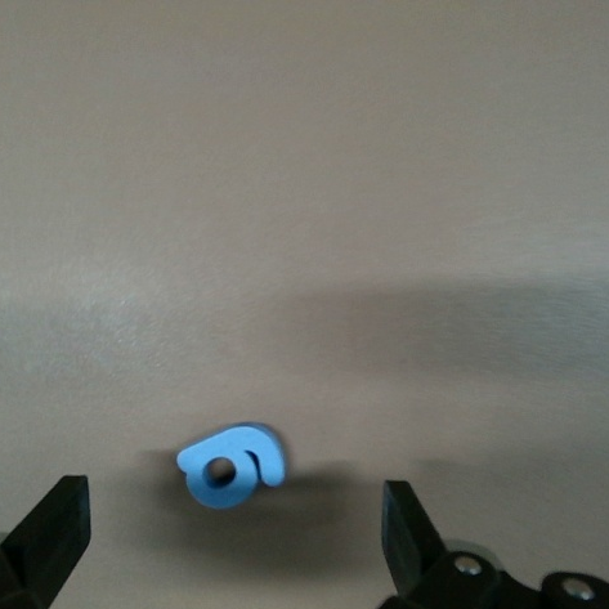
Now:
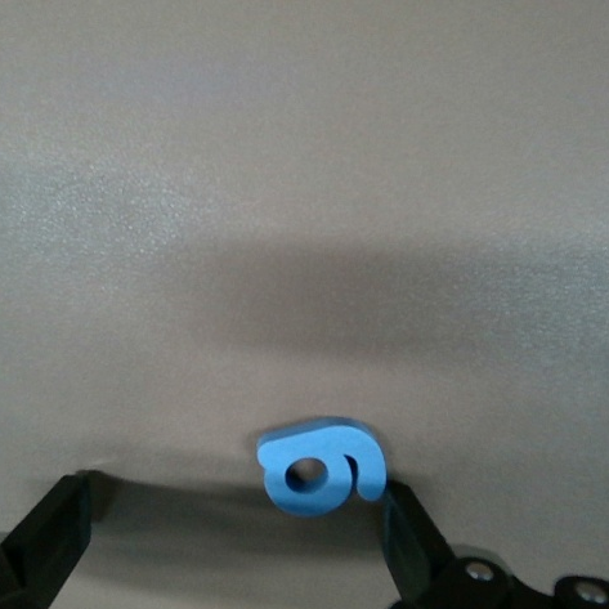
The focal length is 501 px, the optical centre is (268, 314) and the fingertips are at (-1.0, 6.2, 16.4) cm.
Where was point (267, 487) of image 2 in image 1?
[189, 486]
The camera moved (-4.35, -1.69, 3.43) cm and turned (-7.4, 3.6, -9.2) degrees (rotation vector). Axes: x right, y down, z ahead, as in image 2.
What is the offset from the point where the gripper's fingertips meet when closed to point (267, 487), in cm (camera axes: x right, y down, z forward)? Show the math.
In image 1: (189, 486)
Lens distortion: small
Corrected for the turn = (189, 486) rotated by (7.4, -3.6, 9.2) degrees = (139, 402)
Disparity in x = 139 - 267 = -128 px
Pixels from centre = 139 - 268 = -129 px
Depth = (focal length × move right - pixels from centre × move ahead) / disparity = (501 × (-4.35) - (-129) × 3.43) / (-128) = (-2179.35 - (-442.47)) / (-128) = -1736.88 / (-128) = 13.6 cm
Right of the camera = (x - centre x) × depth / focal length = (267 - 268) × 13.6 / 501 = 0.0 cm
Down from the camera = (y - centre y) × depth / focal length = (487 - 314) × 13.6 / 501 = 4.7 cm
Offset = (right, down, depth) - fingertips = (0.0, 4.7, 13.6) - (-1.0, 6.2, 16.4) = (1.0, -1.5, -2.8) cm
Would the fingertips close on that exact spot? maybe
